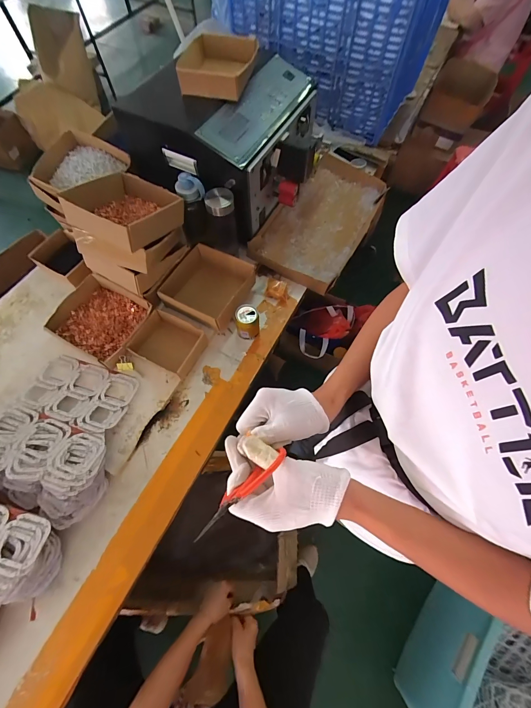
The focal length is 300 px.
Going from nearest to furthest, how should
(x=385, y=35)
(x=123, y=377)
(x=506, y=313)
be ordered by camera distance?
(x=506, y=313)
(x=123, y=377)
(x=385, y=35)

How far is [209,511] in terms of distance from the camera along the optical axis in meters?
1.091

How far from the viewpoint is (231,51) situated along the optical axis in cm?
74.1

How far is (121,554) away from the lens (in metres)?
0.634

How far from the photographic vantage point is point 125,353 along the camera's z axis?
760 millimetres

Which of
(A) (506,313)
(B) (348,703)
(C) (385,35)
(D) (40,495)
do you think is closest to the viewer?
(A) (506,313)

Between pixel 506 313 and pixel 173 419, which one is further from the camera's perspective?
pixel 173 419

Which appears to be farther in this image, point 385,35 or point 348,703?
point 348,703

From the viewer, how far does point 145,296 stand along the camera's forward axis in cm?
79.2

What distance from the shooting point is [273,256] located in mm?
898

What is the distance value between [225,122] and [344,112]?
22.25 inches

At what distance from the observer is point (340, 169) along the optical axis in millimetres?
1040

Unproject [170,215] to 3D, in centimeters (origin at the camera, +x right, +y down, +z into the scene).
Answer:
(-22.4, -32.7, 70.6)

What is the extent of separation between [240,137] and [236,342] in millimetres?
503

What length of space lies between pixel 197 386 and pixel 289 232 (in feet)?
1.830

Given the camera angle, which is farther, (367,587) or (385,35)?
(367,587)

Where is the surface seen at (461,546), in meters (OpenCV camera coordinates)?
(0.194, 0.191, 0.297)

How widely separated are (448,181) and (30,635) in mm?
1001

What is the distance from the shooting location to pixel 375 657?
40.67 inches

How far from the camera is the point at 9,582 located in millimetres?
523

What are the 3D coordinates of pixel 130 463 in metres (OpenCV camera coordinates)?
(-0.313, 0.254, 0.696)

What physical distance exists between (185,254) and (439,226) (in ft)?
2.193

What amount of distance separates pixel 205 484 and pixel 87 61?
242.6 centimetres
